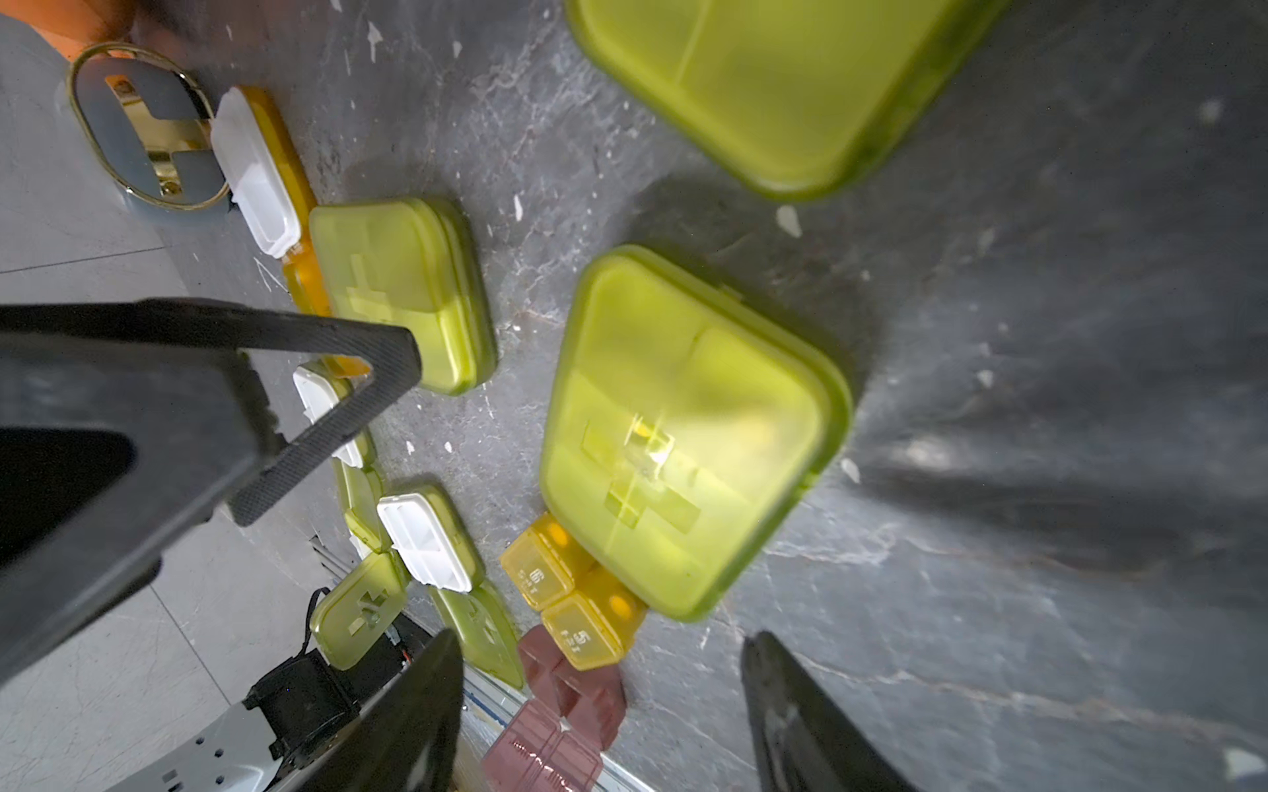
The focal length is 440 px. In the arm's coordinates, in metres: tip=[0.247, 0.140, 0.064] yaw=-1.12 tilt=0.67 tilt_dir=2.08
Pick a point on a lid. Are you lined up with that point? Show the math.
Lid: at (697, 422)
Going straight down, the gripper lands at: (693, 550)
Offset right in the picture ≈ -0.003 m
Offset up in the picture ≈ 0.035 m
Picture right, in the arm's axes = (cos(yaw), sin(yaw)) = (cos(-1.12), sin(-1.12)) = (0.436, -0.900)
Picture up, in the arm's axes = (-sin(yaw), cos(yaw)) = (0.900, 0.436)
Move = offset right * picture right + offset up * picture up = -0.003 * (0.436, -0.900) + 0.035 * (0.900, 0.436) = (0.030, 0.018) m
Target = tip + move = (0.247, 0.140) + (0.030, 0.018) = (0.277, 0.158) m
Length of the move = sqrt(0.030^2 + 0.018^2) = 0.035 m
Lined up (within 0.02 m)? 0.035 >= 0.02, so no
